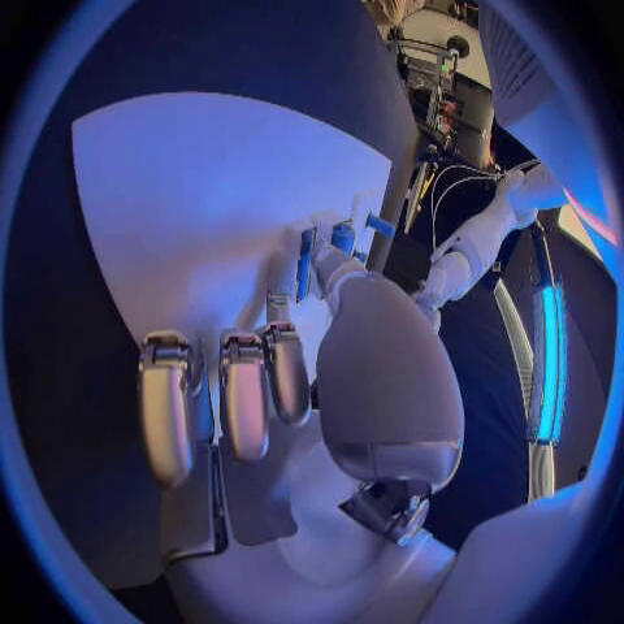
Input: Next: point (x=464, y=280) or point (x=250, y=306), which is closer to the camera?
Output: point (x=250, y=306)
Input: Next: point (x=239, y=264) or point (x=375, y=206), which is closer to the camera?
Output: point (x=239, y=264)
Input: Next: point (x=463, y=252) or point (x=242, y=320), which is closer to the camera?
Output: point (x=242, y=320)
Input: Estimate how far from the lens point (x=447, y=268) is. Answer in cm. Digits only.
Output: 31.3
